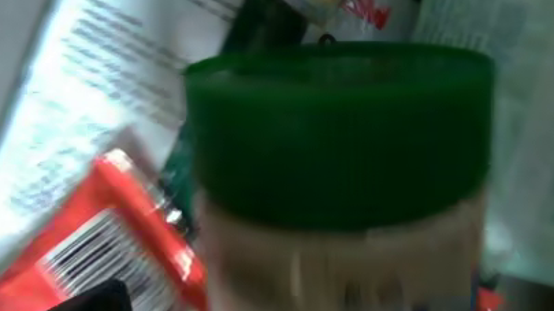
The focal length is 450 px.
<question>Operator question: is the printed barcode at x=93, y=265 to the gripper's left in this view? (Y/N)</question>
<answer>Y</answer>
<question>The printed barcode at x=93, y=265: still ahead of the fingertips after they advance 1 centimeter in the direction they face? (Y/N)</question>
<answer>Y</answer>
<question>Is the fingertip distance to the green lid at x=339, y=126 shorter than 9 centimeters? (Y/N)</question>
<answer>Y</answer>
